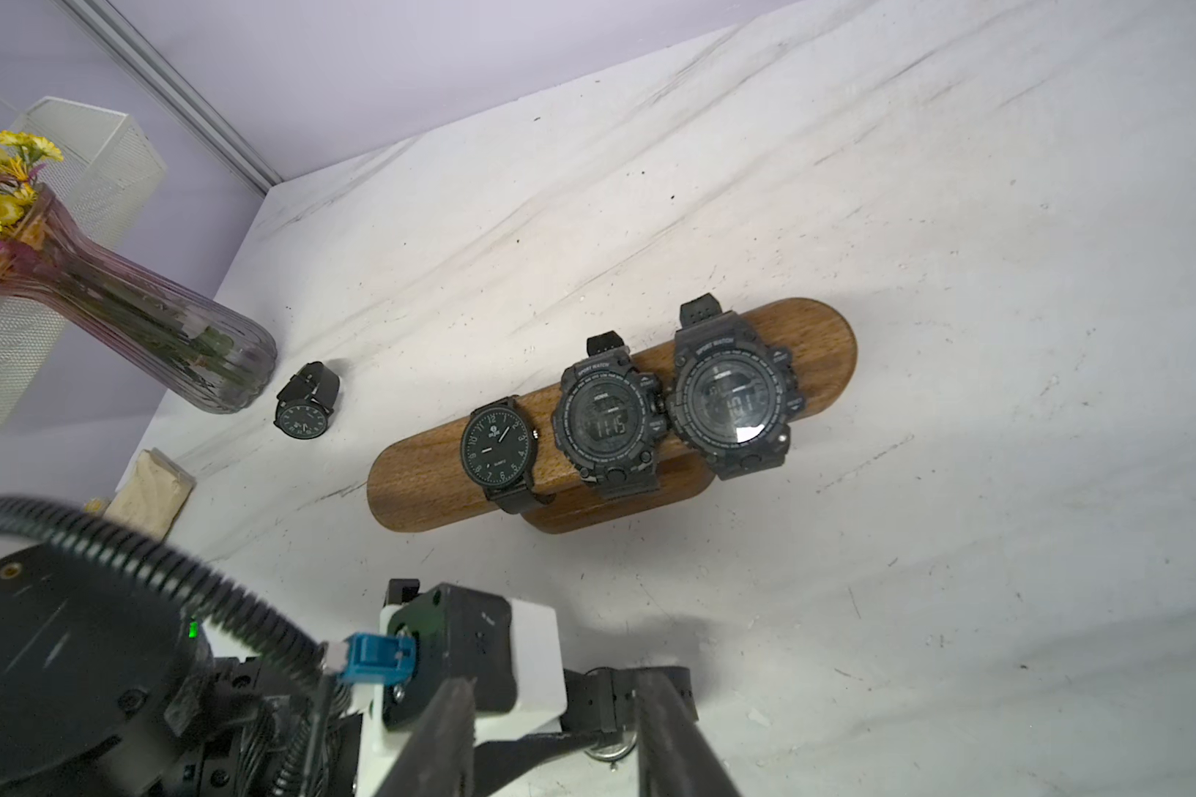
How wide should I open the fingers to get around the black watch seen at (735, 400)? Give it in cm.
5.0 cm
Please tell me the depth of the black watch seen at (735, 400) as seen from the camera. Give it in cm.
20.2 cm
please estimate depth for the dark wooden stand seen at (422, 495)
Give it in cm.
26.8 cm
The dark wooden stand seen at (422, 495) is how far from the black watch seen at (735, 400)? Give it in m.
0.166 m
